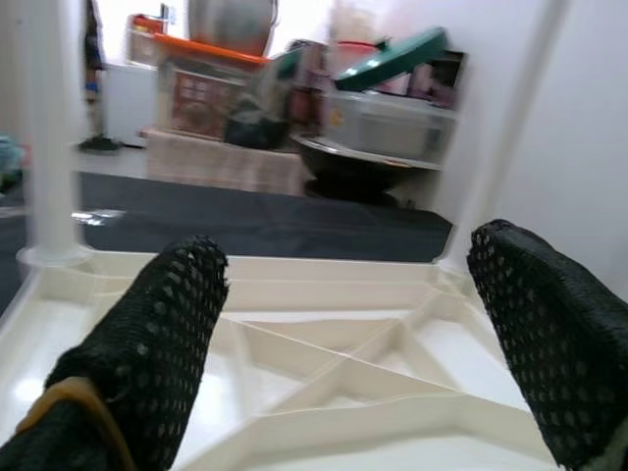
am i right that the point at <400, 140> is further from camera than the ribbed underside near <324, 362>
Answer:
yes
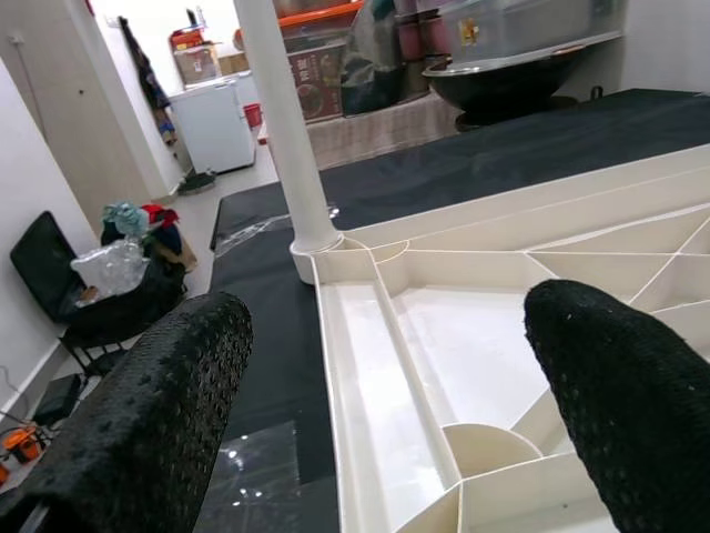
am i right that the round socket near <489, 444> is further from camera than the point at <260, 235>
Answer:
no
